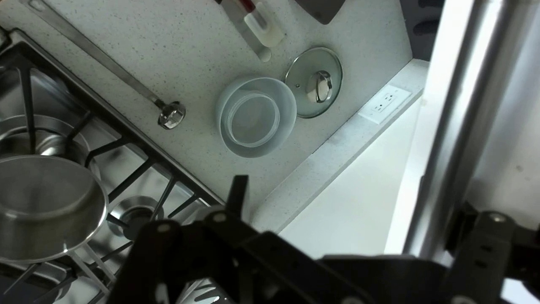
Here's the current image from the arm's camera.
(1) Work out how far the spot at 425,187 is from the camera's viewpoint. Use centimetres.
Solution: Looks like 13.4 centimetres.
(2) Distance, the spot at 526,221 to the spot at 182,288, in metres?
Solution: About 0.137 metres, straight-line.
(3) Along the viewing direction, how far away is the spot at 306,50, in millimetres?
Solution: Roughly 698 millimetres.
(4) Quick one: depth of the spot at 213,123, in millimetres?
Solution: About 658 millimetres.
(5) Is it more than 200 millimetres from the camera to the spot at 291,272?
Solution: No.
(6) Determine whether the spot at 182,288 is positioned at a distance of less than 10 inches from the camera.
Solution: Yes.
